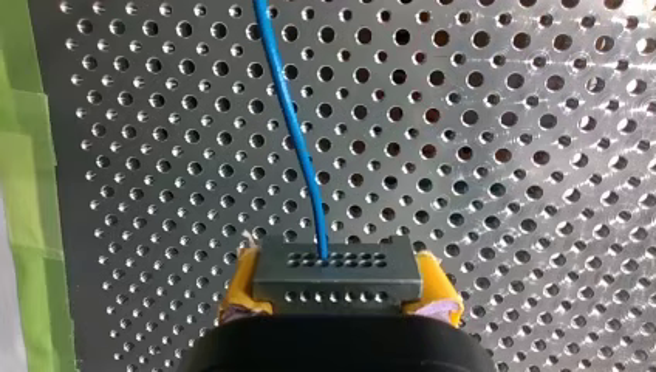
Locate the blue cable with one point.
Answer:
(290, 117)

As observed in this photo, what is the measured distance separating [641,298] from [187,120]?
0.949 ft

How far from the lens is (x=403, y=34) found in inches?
9.85

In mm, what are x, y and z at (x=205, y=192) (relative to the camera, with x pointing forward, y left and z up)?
(293, 79, 4)

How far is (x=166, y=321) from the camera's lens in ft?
1.09

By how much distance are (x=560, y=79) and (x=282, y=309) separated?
200 millimetres

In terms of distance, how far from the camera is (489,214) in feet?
0.89

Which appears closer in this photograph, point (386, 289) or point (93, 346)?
point (386, 289)

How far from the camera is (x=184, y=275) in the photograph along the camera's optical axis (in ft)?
1.04

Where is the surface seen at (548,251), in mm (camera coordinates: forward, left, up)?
(275, -128, -31)

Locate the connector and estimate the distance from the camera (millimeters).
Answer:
(338, 268), 123 millimeters

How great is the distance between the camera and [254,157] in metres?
0.28

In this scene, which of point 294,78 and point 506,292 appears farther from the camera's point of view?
point 506,292

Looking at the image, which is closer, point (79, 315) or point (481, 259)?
point (481, 259)

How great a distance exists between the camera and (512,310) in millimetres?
294

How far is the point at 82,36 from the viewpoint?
10.65 inches

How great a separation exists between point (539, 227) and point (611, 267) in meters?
0.05

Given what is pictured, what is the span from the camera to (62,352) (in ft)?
1.17

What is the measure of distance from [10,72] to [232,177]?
0.15 metres
